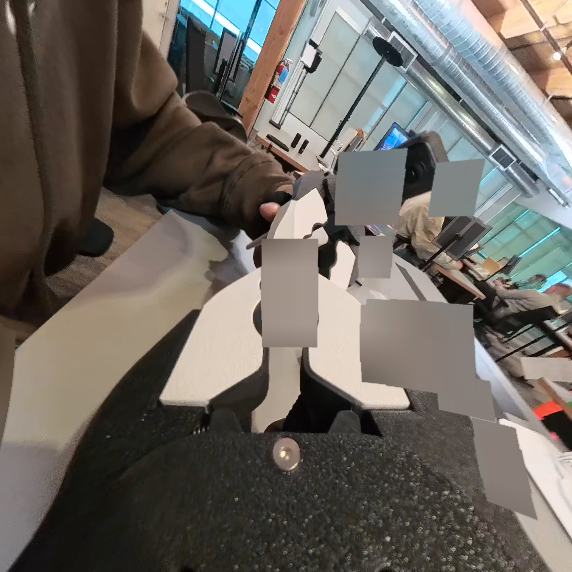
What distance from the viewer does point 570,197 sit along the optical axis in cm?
494.6

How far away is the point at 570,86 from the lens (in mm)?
3384

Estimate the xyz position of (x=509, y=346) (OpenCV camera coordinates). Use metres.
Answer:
(4.164, 1.118, 4.470)

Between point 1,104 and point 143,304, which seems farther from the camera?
point 143,304

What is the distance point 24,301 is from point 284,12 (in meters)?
3.011

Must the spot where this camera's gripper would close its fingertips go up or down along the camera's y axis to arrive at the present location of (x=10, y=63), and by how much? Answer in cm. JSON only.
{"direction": "up", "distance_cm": 9.4}

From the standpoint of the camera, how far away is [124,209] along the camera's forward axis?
1399 millimetres

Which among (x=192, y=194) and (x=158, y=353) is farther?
(x=192, y=194)

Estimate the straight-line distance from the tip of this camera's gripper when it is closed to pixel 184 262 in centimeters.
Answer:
15.5

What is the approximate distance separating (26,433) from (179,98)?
0.334 meters

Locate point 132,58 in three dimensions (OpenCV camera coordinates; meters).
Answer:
(-0.132, -0.195, 0.206)

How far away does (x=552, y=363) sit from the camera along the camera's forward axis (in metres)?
3.016

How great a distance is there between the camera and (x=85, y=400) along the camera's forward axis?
135 mm

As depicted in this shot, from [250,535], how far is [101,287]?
205 millimetres

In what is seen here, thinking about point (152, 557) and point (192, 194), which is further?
point (192, 194)

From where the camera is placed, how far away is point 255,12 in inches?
151.63

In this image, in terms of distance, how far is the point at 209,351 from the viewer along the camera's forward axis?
0.253 feet

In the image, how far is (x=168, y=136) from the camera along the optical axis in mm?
275

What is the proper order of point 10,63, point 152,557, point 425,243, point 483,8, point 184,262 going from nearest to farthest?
point 152,557 < point 10,63 < point 184,262 < point 425,243 < point 483,8

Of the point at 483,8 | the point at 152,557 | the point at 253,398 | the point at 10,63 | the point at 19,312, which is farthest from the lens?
the point at 483,8

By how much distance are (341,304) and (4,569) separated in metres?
0.162

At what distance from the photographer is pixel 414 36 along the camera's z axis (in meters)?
3.802

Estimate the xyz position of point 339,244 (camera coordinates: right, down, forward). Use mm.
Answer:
(45, -35, 202)

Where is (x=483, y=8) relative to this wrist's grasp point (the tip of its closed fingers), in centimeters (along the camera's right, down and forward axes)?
(291.2, -408.1, 339.6)

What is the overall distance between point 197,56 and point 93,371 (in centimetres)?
216.5

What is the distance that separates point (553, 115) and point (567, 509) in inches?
233.82

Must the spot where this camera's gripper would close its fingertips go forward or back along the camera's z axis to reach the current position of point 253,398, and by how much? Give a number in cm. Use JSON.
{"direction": "back", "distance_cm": 7.2}
